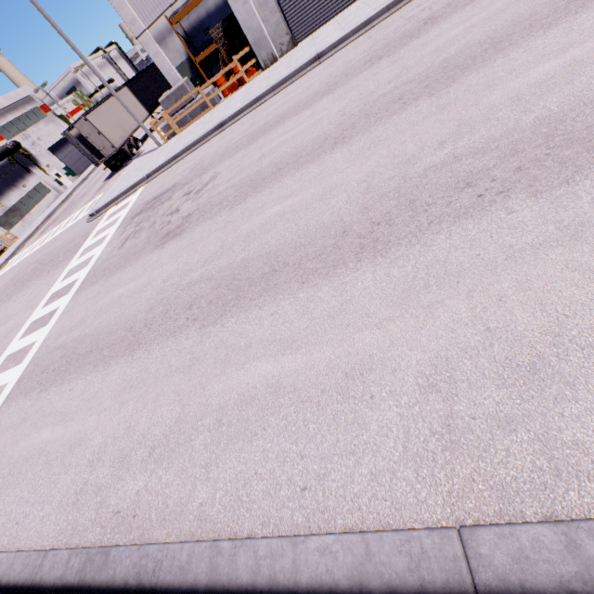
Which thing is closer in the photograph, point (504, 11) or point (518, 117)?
point (518, 117)

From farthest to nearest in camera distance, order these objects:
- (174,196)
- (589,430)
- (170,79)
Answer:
1. (170,79)
2. (174,196)
3. (589,430)

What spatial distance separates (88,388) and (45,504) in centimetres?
196

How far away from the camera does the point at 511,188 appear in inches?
140

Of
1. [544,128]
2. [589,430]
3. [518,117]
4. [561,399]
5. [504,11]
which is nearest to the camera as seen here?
[589,430]

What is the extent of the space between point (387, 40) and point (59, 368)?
13118 mm

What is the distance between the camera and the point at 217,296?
18.0ft

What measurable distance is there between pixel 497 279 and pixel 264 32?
1772cm

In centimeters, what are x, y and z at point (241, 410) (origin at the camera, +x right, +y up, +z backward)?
(-68, -140, -365)

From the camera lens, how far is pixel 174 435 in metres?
3.98

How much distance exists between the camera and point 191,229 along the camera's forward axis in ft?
26.8

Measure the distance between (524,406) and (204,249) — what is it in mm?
6438

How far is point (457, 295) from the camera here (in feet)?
10.2

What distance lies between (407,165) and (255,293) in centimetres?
328

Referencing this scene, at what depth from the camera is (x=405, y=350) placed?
3.05 metres

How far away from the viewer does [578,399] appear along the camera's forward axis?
2.16 m

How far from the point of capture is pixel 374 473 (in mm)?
2541

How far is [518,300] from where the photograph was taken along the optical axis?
109 inches

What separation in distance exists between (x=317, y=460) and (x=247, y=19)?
19.0 metres

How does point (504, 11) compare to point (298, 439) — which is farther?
point (504, 11)

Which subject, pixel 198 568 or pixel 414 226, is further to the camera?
pixel 414 226

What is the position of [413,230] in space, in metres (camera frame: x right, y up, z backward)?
(1.56, 0.89, -3.97)

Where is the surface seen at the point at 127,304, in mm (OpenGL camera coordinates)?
(-4197, -195, -7359)
